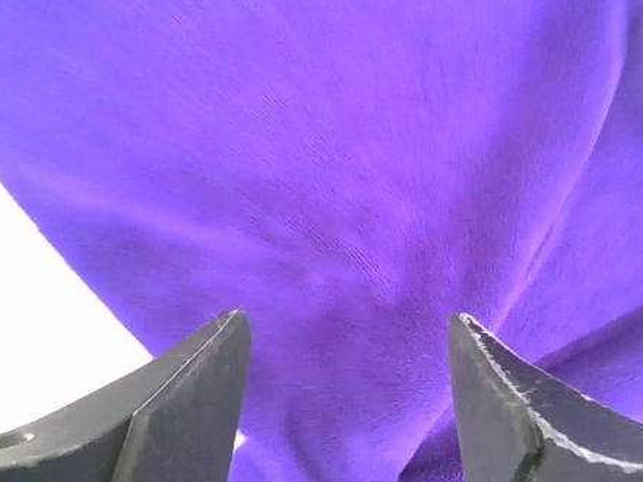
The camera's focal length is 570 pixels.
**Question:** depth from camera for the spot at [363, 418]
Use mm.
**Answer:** The spot at [363, 418] sits about 215 mm away.

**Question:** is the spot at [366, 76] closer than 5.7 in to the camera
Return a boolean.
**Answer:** false

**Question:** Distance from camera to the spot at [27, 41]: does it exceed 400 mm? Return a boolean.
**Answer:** false

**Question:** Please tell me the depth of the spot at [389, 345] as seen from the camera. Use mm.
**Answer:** Roughly 214 mm from the viewpoint.

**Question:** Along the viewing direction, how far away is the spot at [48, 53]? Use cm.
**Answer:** I'd estimate 18.0 cm.

